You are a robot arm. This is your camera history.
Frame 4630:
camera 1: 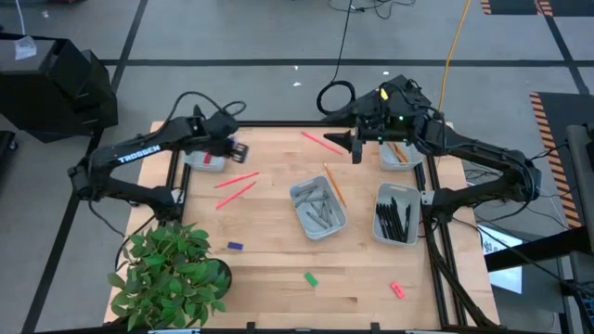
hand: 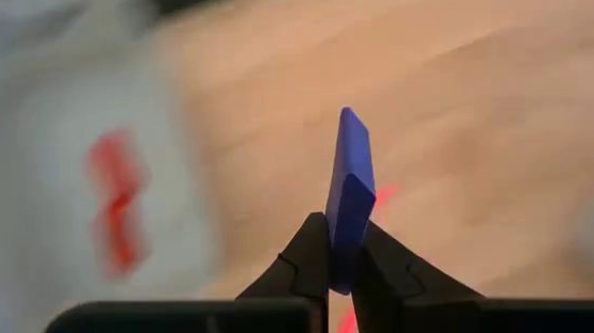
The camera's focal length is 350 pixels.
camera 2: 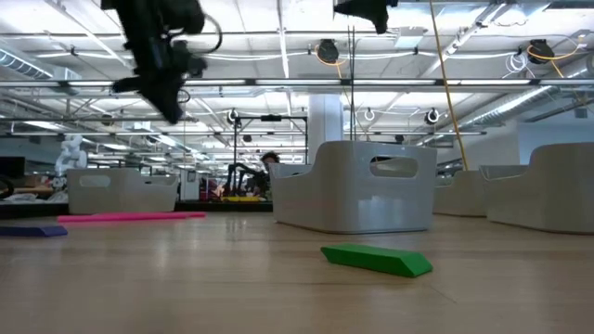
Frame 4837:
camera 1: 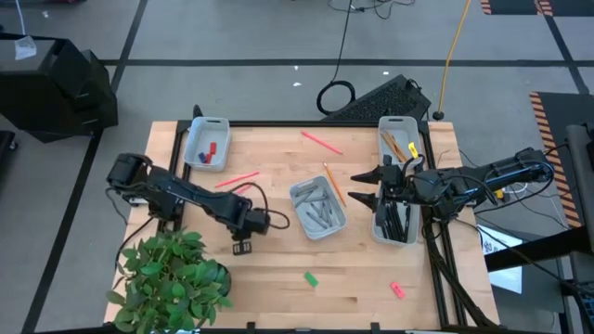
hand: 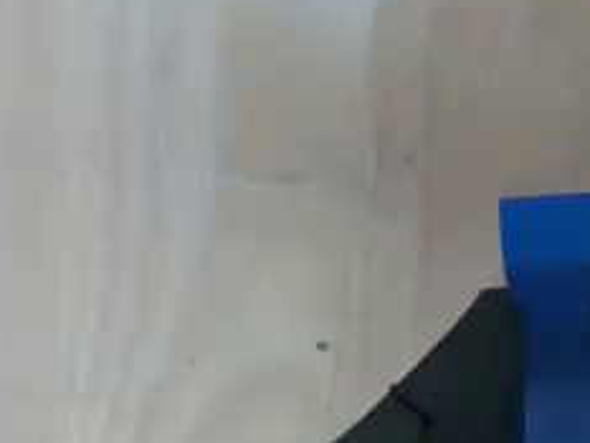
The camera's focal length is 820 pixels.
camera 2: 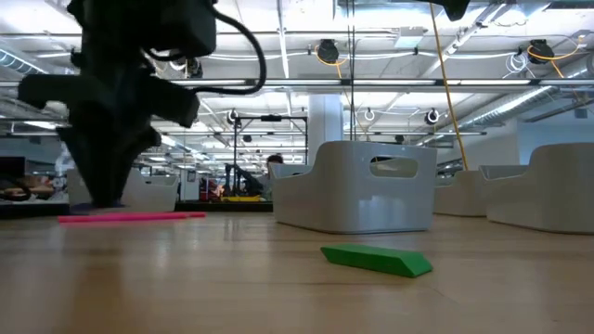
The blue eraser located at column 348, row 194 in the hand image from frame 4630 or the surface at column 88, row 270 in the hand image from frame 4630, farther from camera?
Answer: The surface at column 88, row 270 in the hand image from frame 4630
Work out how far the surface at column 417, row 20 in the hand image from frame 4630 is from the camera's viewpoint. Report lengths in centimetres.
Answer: Around 30.1 centimetres
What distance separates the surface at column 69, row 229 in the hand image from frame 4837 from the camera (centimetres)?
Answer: Around 13.9 centimetres
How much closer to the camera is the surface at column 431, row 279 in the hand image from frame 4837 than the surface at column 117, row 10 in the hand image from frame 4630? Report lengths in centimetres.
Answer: 15.5 centimetres
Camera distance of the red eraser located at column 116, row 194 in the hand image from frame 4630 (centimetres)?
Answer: Around 26.7 centimetres
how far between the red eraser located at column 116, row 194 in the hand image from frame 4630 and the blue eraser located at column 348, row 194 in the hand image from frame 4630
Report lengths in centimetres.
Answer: Around 24.5 centimetres
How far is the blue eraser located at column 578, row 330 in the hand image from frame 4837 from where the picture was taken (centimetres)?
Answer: Around 9.4 centimetres
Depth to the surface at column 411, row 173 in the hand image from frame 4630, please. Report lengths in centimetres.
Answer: Around 28.4 centimetres
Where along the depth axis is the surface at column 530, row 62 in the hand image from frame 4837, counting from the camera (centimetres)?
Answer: Around 11.3 centimetres
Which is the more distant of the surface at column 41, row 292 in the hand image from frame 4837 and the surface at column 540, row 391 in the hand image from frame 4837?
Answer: The surface at column 41, row 292 in the hand image from frame 4837
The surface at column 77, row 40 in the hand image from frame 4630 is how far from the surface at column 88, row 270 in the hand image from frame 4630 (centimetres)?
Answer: Around 18.0 centimetres
